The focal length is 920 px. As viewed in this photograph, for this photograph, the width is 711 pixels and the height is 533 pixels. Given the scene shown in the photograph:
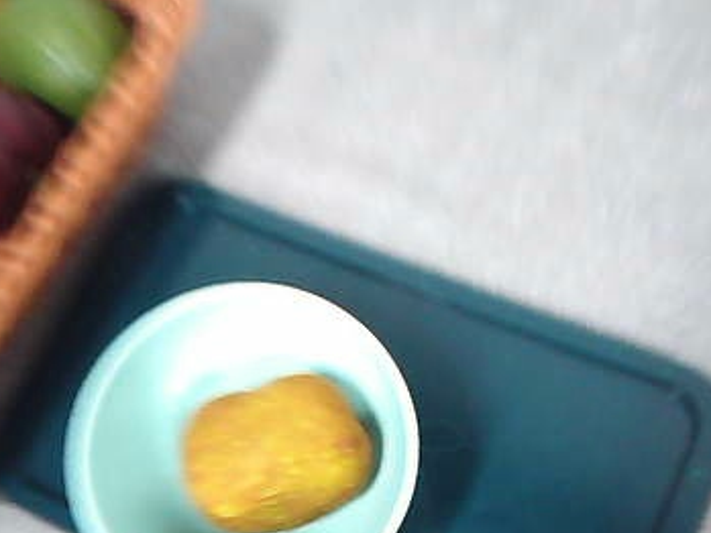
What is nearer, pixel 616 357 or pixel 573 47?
pixel 616 357

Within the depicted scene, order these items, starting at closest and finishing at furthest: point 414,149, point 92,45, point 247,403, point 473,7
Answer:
point 247,403, point 92,45, point 414,149, point 473,7

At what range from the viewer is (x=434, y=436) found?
14.29 inches

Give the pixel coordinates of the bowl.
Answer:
(135, 497)

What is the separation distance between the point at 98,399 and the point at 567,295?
0.19m

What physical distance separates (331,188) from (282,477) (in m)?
0.15

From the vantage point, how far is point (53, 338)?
392mm

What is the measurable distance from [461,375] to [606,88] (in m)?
0.15

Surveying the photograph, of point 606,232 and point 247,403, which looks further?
point 606,232

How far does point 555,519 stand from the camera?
34.4cm

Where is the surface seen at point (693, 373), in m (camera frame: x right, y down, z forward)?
(0.128, 0.041, 0.361)

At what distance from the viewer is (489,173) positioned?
415 millimetres

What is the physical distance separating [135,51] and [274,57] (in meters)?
0.08

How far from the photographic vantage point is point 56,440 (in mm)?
373

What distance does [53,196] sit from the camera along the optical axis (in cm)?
35.0

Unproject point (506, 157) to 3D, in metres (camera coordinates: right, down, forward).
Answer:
(0.066, -0.047, 0.418)

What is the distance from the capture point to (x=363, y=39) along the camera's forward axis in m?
0.45

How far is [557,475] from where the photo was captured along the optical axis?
1.154 feet
